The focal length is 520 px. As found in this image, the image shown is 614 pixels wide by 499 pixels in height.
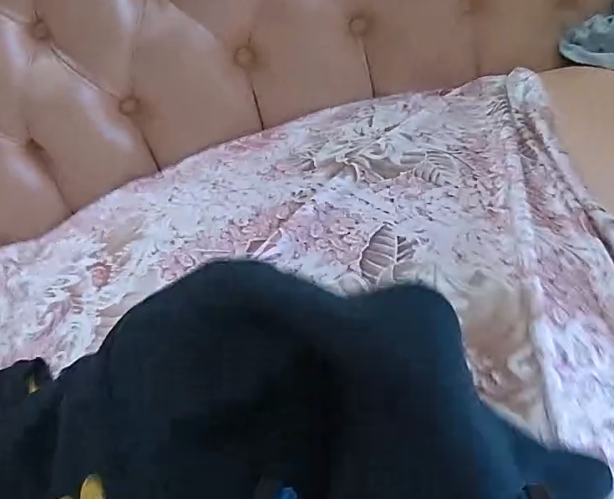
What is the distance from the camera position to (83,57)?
514mm

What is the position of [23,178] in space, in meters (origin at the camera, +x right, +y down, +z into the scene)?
(-0.355, -0.105, 0.574)

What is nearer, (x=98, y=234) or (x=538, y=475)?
(x=538, y=475)

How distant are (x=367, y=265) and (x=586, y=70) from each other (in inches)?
14.69

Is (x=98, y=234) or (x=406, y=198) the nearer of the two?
(x=406, y=198)

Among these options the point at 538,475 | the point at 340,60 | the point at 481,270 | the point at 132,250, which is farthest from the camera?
the point at 340,60

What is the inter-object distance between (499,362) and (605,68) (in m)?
0.433

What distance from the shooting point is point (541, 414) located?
0.751 ft

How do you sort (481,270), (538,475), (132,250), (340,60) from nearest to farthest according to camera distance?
1. (538,475)
2. (481,270)
3. (132,250)
4. (340,60)

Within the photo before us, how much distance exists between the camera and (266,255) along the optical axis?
14.77 inches

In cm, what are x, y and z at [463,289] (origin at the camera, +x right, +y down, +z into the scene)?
(9.5, 2.3, 30.3)

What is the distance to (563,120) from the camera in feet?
1.394

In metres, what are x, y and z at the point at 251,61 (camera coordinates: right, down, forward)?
(-0.068, -0.214, 0.559)

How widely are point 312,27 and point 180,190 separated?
23.0 centimetres

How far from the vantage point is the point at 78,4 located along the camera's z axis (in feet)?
1.571

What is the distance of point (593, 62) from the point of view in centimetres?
51.5

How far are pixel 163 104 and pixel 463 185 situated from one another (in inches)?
14.20

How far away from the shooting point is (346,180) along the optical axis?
0.424 metres

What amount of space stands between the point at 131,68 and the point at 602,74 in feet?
1.674

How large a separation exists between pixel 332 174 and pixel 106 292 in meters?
0.213

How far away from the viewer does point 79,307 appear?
0.415 m

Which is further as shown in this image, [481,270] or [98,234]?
[98,234]

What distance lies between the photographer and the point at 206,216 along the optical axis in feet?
1.449
